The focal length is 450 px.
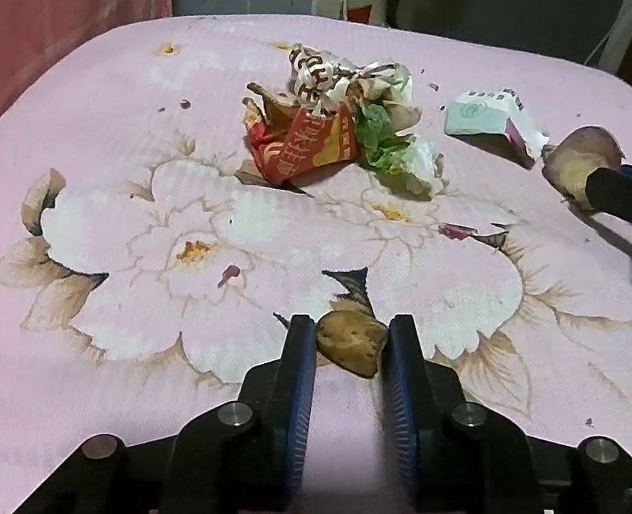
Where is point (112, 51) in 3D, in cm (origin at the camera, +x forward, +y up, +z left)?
(22.6, 11.9, 12.4)

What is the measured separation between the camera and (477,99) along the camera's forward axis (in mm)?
215

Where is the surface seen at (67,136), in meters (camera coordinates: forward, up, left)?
(0.175, 0.052, 0.114)

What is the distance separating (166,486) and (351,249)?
0.101 meters

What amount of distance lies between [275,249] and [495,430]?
3.67 inches

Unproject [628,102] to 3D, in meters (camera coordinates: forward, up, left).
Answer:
(0.259, 0.111, -0.235)

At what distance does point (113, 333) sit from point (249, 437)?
65 mm

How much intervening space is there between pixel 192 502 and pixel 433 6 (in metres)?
1.308

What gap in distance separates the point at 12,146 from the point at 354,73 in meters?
0.172

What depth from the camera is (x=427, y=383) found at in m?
0.088

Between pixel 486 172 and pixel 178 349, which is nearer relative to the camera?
pixel 178 349

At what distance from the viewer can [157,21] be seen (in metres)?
0.264

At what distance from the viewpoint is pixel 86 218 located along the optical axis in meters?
0.142

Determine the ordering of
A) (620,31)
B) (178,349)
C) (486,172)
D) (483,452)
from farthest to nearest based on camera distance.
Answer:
(620,31) > (486,172) > (178,349) > (483,452)

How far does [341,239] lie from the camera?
0.149 metres

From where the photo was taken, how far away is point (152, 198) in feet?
0.493

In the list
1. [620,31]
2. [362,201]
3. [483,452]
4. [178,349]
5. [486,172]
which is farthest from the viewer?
[620,31]

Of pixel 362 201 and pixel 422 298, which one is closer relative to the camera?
pixel 422 298

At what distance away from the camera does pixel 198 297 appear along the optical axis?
13.2 cm

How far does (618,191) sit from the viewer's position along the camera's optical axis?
147 millimetres

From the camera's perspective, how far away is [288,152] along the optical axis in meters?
0.156
